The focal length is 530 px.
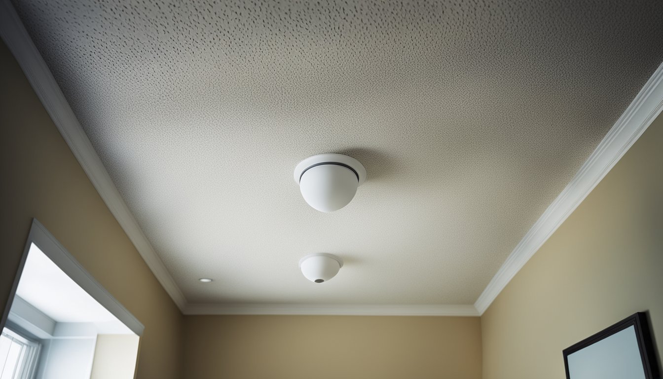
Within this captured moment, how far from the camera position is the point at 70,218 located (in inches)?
91.0

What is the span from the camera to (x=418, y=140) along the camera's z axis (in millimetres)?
2309

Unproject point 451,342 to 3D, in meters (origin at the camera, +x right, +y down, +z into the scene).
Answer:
(1.00, 1.27, 4.41)

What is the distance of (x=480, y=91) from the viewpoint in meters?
2.02

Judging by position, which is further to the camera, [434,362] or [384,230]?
[434,362]

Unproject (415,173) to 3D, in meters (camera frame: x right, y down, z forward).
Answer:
(0.41, -0.07, 2.55)

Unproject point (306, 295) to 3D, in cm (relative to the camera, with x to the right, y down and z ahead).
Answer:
(-21, 86, 430)

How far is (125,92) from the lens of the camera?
80.9 inches

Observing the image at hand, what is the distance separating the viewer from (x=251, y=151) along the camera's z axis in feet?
7.86

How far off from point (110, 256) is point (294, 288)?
164 cm

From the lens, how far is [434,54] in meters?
1.85

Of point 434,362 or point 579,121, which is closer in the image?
point 579,121

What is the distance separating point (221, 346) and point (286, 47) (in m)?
3.25

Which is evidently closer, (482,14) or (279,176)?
(482,14)

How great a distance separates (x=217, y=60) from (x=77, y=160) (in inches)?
35.7

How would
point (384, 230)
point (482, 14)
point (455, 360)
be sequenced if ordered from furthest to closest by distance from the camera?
point (455, 360)
point (384, 230)
point (482, 14)

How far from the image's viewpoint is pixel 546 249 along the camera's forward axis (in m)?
2.99

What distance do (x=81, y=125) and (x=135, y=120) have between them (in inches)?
9.6

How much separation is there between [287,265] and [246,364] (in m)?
1.23

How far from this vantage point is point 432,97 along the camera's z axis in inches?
81.0

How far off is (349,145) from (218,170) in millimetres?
663

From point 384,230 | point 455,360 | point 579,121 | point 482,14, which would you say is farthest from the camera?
point 455,360

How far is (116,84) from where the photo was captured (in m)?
2.01
